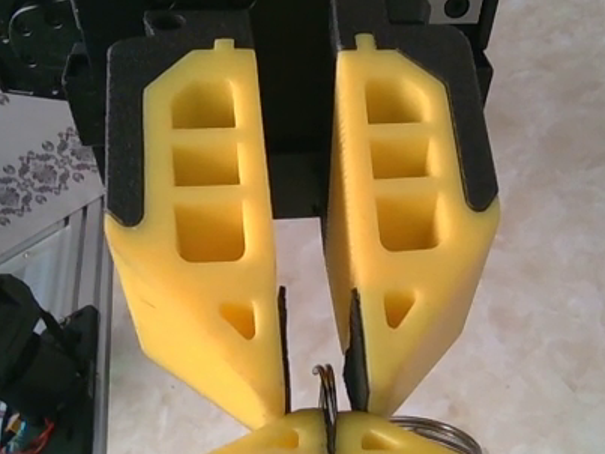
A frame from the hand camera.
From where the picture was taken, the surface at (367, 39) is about 11.2 cm away.
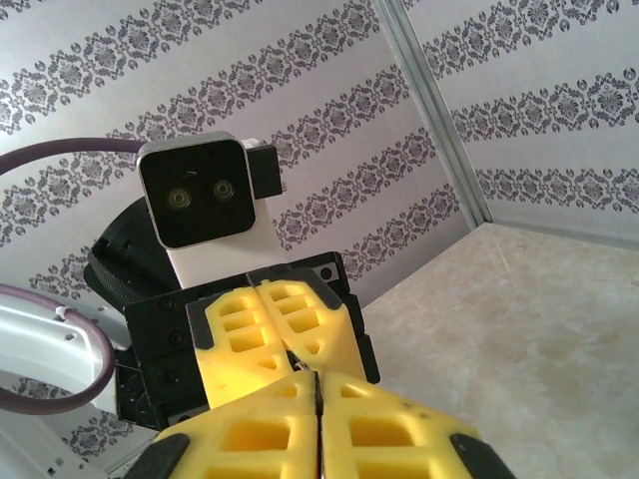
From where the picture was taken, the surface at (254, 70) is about 69.1 cm away.
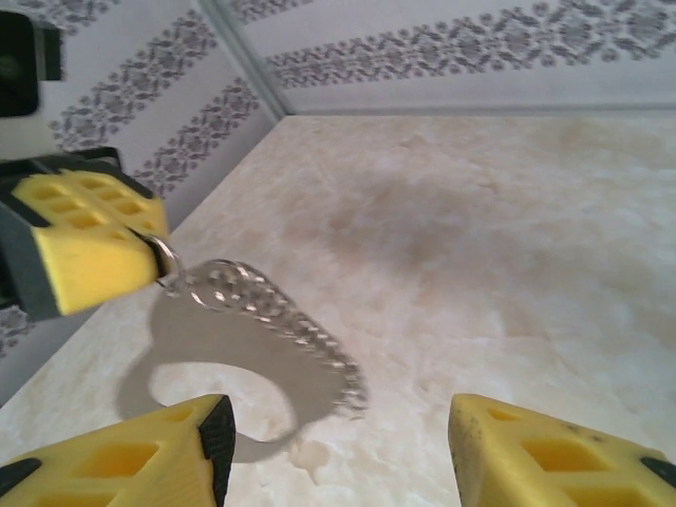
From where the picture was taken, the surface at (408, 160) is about 53.2 cm away.
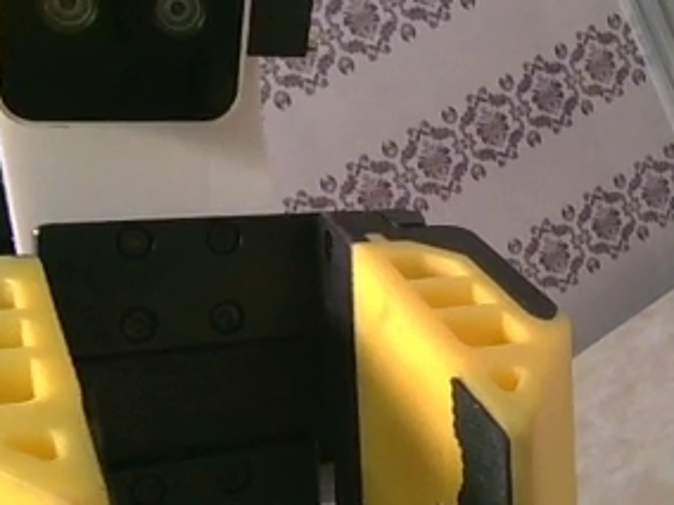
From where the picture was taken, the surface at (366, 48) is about 77.0 cm away.
